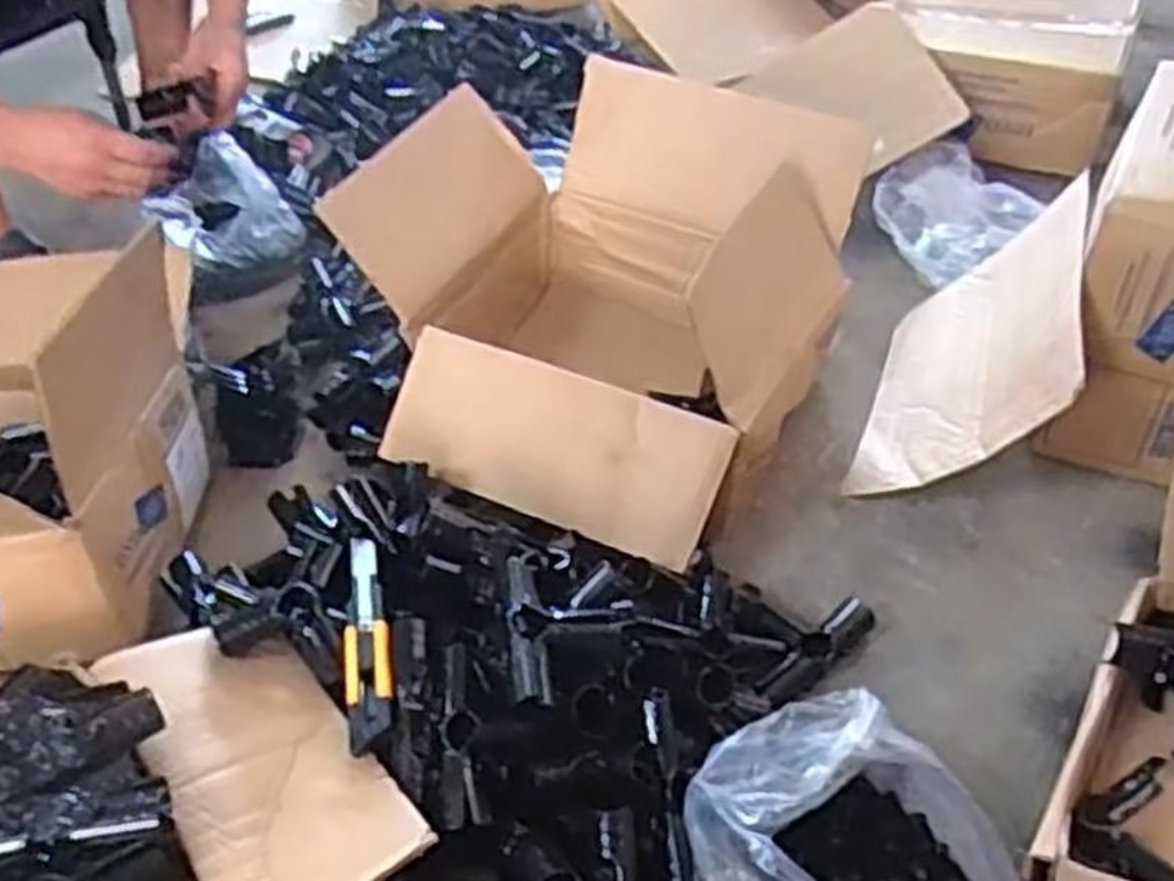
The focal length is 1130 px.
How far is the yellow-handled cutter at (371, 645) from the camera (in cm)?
83.3
